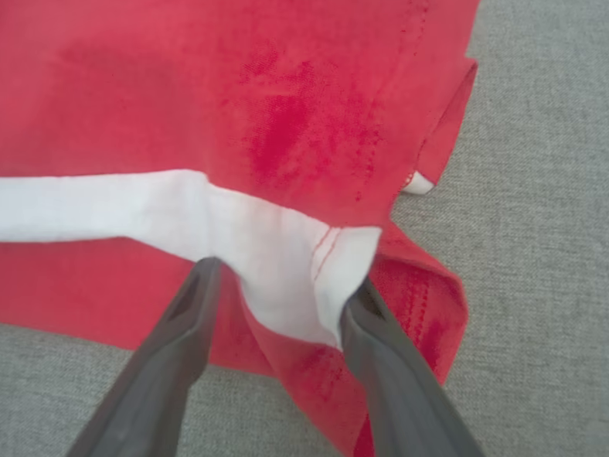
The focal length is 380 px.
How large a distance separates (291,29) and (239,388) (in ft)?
0.383

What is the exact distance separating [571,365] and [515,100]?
0.102m

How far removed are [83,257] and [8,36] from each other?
88 mm

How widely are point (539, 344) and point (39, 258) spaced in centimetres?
17.6

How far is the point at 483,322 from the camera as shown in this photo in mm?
125

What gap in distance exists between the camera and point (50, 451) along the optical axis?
0.116 m

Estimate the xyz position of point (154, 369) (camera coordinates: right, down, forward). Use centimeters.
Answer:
(-2.9, 2.7, 7.0)

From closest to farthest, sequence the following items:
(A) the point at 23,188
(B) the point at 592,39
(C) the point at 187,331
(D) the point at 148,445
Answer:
1. (D) the point at 148,445
2. (C) the point at 187,331
3. (A) the point at 23,188
4. (B) the point at 592,39

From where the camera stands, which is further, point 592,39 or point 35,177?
point 592,39

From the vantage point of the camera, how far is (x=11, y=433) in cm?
11.8

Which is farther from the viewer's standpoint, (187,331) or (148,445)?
(187,331)

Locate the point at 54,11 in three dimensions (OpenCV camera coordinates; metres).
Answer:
(-0.091, -0.079, 0.138)

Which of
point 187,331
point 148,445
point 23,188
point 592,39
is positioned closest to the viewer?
point 148,445

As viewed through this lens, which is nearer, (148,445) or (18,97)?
(148,445)

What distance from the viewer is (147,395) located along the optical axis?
0.066 m

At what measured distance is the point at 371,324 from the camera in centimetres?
8.3

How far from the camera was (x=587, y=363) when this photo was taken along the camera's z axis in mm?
120

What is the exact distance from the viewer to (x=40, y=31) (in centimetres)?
13.6

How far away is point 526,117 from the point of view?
153 mm

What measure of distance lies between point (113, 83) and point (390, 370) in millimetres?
123

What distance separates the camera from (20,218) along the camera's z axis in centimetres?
12.1

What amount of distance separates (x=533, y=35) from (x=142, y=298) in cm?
19.3

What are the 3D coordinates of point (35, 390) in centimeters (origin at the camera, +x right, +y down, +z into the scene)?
(-9.3, 5.6, 12.2)
